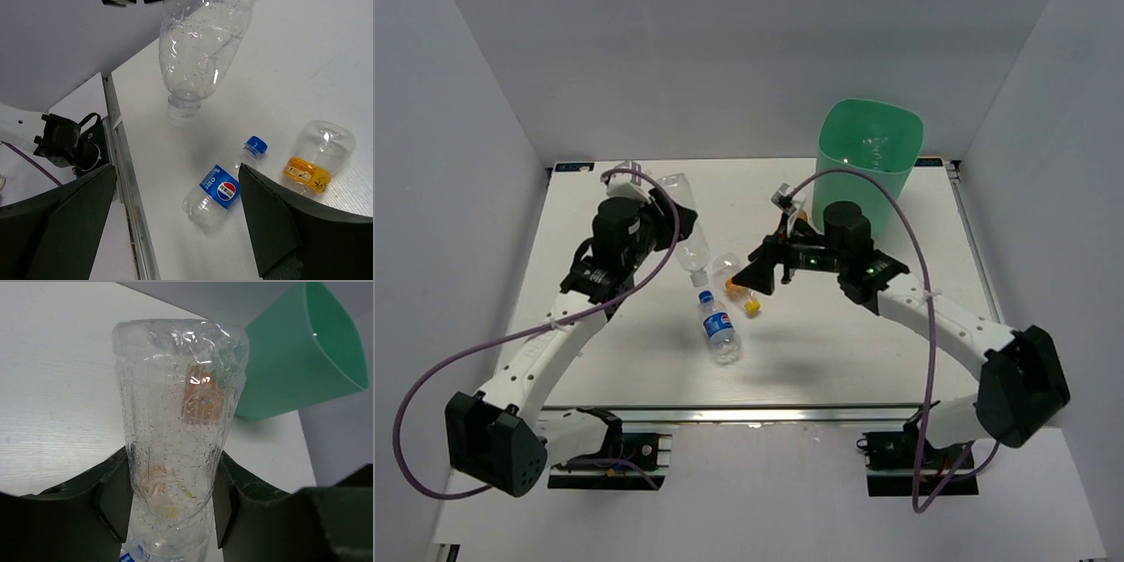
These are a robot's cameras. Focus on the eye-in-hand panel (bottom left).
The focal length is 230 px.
1. What's the z-distance of the mint-green bin at pixel x=303, y=358 from the camera?
Approximately 373 millimetres.
2. how much further is the spot at pixel x=198, y=296 than the spot at pixel x=363, y=381 from the cam
Roughly 120 millimetres.
3. Of the two, the spot at pixel x=65, y=421 and the spot at pixel x=116, y=302, which one is farther back?
The spot at pixel x=116, y=302 is further away.
4. Compute the norm of the vector from the spot at pixel x=363, y=381 to the mint-green bin at pixel x=303, y=358.
Straight line: 167 millimetres.
5. how far apart the spot at pixel x=116, y=302 and the spot at pixel x=42, y=477
Close to 372 millimetres.
